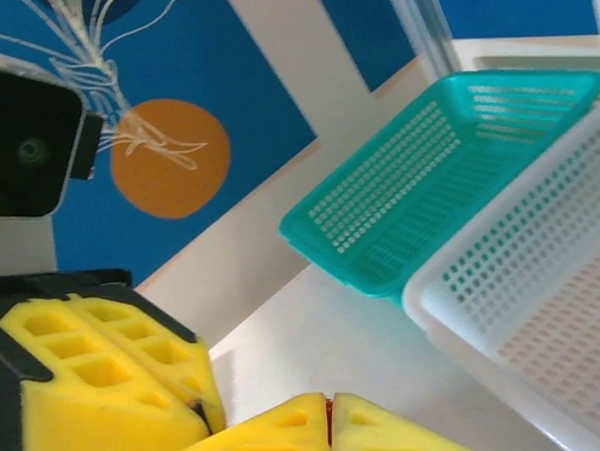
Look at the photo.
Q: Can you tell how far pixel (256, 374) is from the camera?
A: It's 24.0 inches away.
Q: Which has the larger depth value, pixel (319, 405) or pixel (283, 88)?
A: Pixel (283, 88), by depth.
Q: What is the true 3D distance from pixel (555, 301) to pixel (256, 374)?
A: I'd say 14.4 inches.
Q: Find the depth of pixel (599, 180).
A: Looks like 17.9 inches.
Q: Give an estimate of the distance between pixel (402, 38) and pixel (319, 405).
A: Straight line: 29.2 inches.
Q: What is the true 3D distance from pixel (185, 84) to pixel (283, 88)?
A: Around 5.4 inches.
